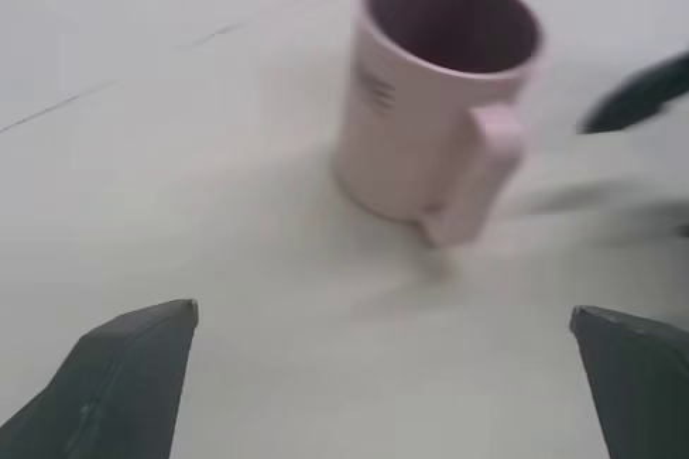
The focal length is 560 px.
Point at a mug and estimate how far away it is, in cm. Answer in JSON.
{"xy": [428, 100], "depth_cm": 22.0}
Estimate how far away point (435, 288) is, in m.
0.26
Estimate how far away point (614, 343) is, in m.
0.09
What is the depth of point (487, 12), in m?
0.25
